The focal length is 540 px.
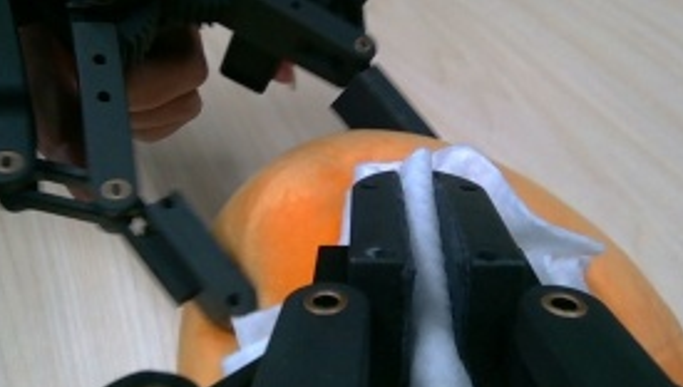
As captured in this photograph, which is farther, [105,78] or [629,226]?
[629,226]

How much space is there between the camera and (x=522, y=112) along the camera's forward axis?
27.2 cm

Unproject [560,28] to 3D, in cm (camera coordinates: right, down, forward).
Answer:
(13.0, -9.9, 31.4)

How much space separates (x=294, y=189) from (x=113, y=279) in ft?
0.447

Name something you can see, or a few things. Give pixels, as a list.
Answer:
- crumpled white paper tissue (530, 239)

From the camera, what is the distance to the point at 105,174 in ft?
0.408

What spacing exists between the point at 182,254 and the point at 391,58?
0.694ft

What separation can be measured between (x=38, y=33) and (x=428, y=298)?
4.94 inches

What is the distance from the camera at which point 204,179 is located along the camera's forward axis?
258 millimetres

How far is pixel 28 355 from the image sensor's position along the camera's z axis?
8.19 inches

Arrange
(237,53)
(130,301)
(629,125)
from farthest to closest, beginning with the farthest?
(629,125)
(130,301)
(237,53)

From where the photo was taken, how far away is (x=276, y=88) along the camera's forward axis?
0.971ft

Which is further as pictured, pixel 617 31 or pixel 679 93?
pixel 617 31

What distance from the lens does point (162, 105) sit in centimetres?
18.2

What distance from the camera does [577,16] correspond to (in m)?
0.321

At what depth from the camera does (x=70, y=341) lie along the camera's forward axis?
0.211 m

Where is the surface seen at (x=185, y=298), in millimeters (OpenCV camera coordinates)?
(-35, 23, 122)

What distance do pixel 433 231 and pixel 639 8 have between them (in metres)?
0.305
